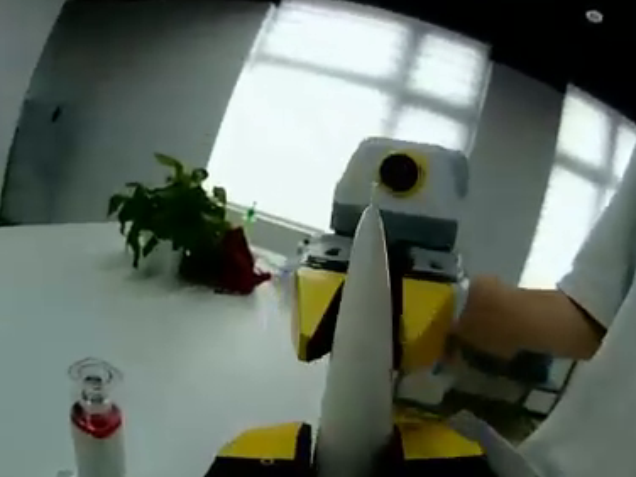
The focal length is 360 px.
Prompt: Tell me how far into the scene pixel (149, 85) sits, measured from the camera. [centimetres]
Response: 250 centimeters

Prompt: Looking at this photo, what's the depth of pixel (339, 32) in centimetres?
Response: 245 centimeters

Prompt: Pixel (386, 29) — depth in centimetres?
Response: 241 centimeters

Prompt: If I'm looking through this camera, how far away is pixel (136, 16) in centimetres?
Response: 249 centimeters

Prompt: Camera-to-pixel (305, 181) range in centimetres?
Response: 253 centimeters

